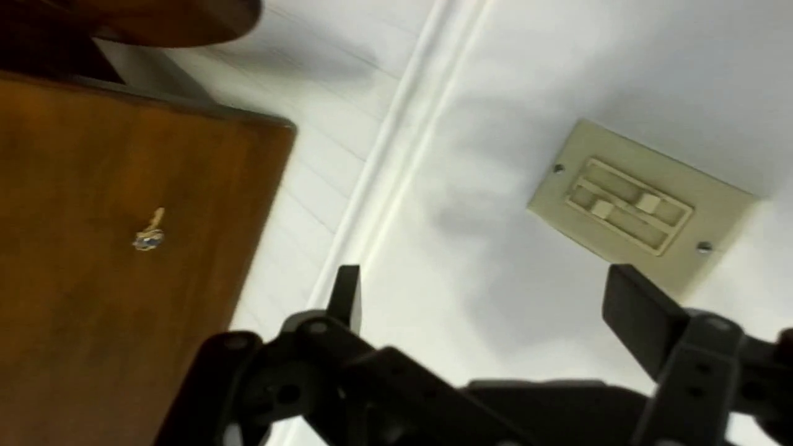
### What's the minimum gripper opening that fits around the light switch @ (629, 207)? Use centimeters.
7.0 cm

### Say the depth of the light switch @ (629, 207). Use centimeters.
27.7 cm

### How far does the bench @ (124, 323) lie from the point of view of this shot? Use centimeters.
52.9 cm

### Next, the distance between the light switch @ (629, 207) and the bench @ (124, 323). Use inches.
21.2 in

